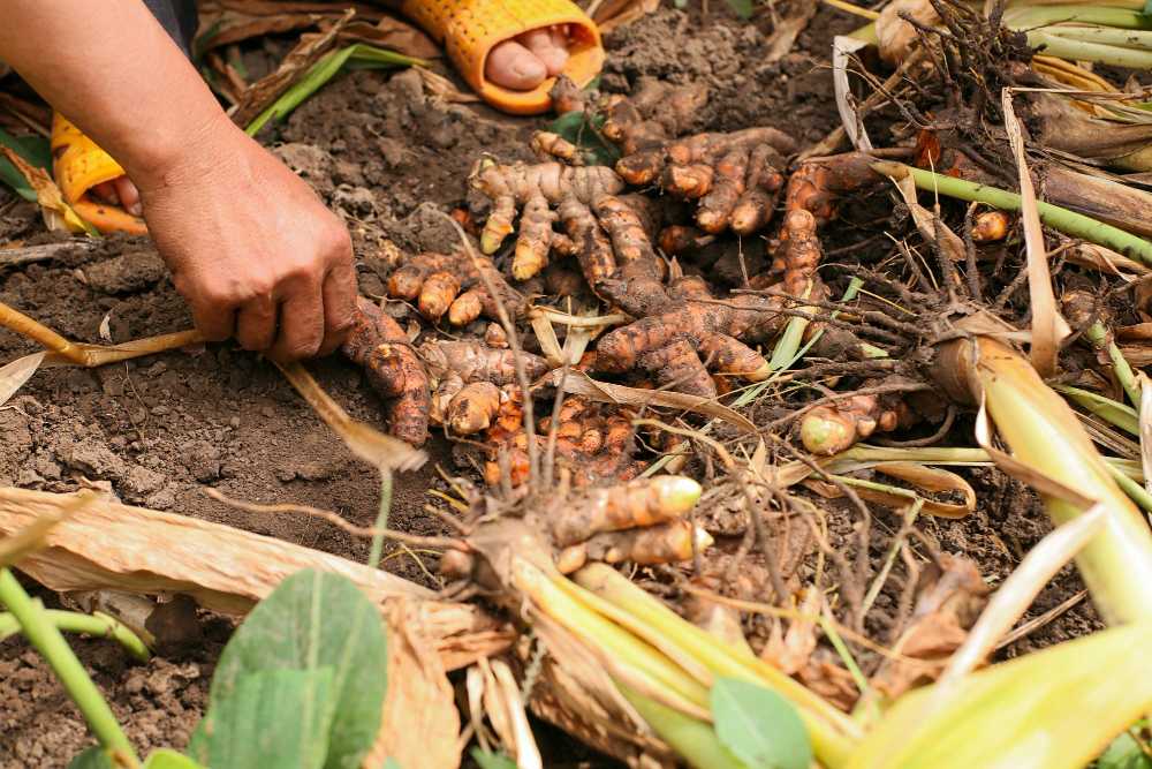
Q1. Estimate the root at <392, 370>'s real width, not how big it looks in the image.
A1. About 2.7 cm

Q2. Let me know the depth of the soil-covered root at <688, 334>.
A2. About 77.7 cm

Q3. Estimate depth: the root at <392, 370>.
A3. About 75.6 cm

